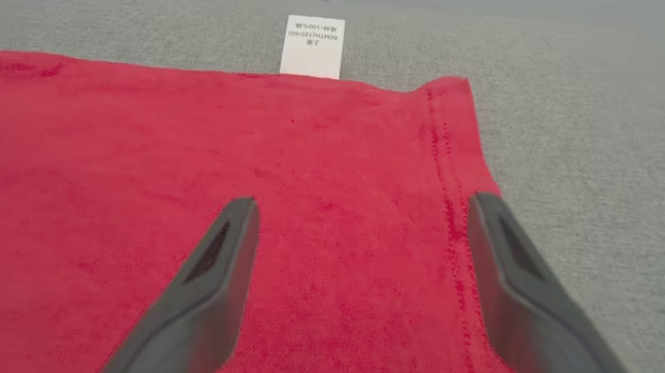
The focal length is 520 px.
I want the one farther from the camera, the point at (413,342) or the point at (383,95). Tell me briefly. Farther: the point at (383,95)
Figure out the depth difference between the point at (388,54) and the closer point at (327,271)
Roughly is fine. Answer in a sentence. The point at (388,54) sits 11 centimeters further back.
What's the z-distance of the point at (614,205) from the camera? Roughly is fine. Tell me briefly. Maybe 17 centimeters.
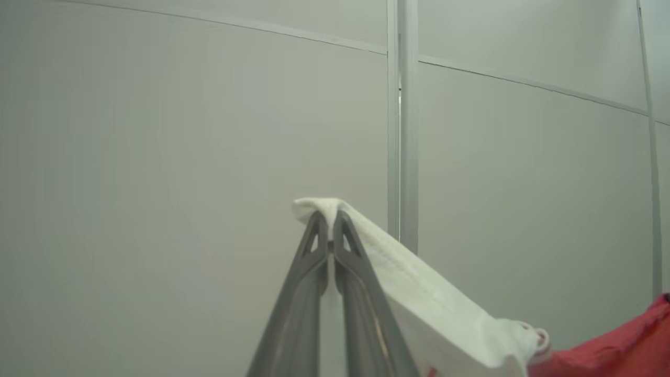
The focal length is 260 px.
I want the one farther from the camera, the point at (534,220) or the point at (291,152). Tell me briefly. Farther: the point at (534,220)
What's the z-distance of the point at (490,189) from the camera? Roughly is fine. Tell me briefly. Maybe 59 centimeters.
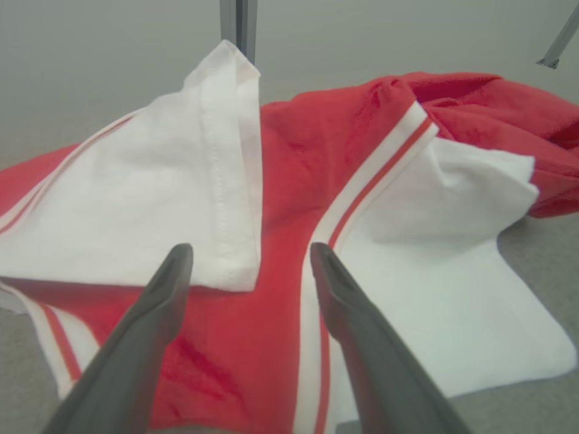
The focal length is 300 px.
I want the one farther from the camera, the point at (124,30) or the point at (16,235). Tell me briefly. Farther: the point at (124,30)
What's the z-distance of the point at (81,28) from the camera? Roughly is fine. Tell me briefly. Maybe 41 centimeters.
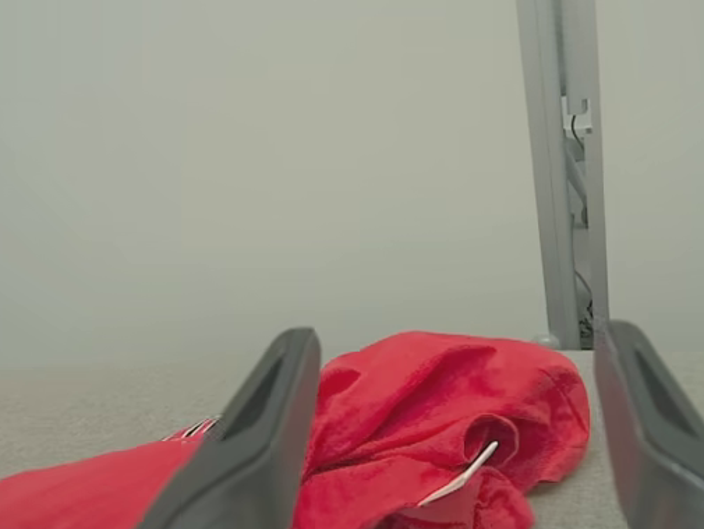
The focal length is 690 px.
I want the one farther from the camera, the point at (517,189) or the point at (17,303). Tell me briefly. Farther: the point at (17,303)
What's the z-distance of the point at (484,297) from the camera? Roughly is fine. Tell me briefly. Maybe 74 centimeters.
